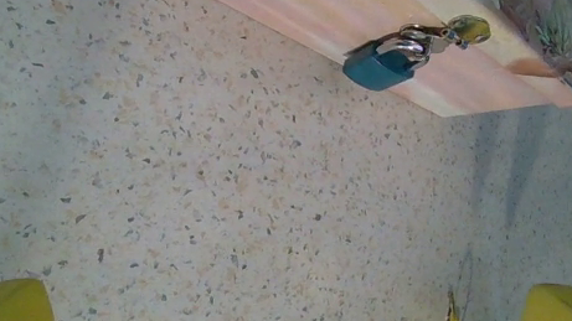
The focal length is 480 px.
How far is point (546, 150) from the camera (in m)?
0.43
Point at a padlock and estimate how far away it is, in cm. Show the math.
Position in the image: (384, 66)
Endpoints: (349, 78), (482, 18)
Size in pixels = √((482 − 349)² + (78 − 18)²) = 146 px
Physical size ≈ 6.5 cm
Depth = focal length × physical size ÷ size in pixels = 480 × 6.5 ÷ 146 = 21.4 cm
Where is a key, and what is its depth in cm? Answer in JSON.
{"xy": [454, 319], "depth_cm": 30.0}
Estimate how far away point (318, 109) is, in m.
0.24
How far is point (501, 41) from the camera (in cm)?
19.6
